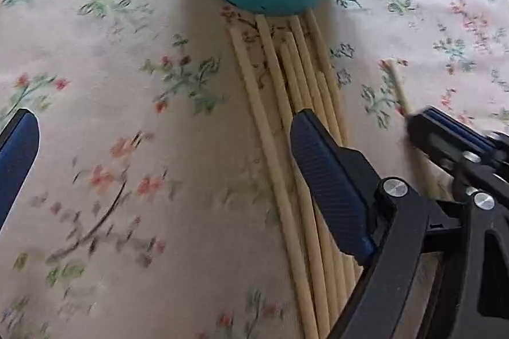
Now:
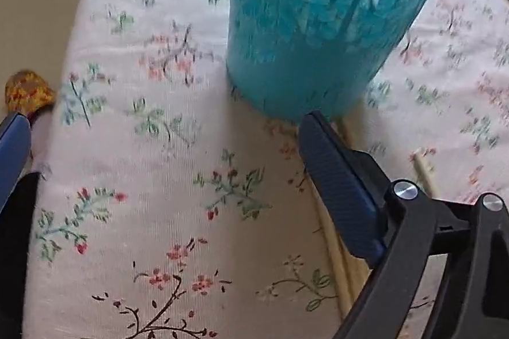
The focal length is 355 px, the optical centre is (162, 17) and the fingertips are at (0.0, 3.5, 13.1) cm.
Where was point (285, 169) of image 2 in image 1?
[243, 60]
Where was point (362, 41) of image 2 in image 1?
out of view
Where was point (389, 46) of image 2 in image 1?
out of view
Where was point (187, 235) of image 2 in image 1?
[133, 129]
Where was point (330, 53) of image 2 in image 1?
out of view
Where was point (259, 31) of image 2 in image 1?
out of view
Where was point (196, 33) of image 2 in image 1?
out of view
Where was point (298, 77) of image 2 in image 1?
out of view
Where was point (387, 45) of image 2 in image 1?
out of view
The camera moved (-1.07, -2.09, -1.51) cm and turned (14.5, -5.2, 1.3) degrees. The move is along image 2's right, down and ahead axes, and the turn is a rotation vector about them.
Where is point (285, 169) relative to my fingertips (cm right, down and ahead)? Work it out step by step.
Same point in image 1: (243, 60)
Lens distortion: too large to triangulate
Depth: about 17.6 cm
Right of the camera: about 6.8 cm
Down from the camera: about 8.5 cm
From the fingertips = (right, down, depth) - fingertips = (6.8, 8.5, 17.6) - (0.0, 3.5, 13.1) = (6.8, 5.0, 4.5) cm
Would closing now pinch that exact spot? no
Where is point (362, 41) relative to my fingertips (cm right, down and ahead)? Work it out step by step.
Same point in image 1: out of view, so can't triangulate
Depth: about 14.3 cm
Right of the camera: about 9.1 cm
Down from the camera: about 1.1 cm
From the fingertips = (right, down, depth) - fingertips = (9.1, 1.1, 14.3) - (0.0, 3.5, 13.1) = (9.1, -2.4, 1.2) cm
Would closing now pinch that exact spot? no
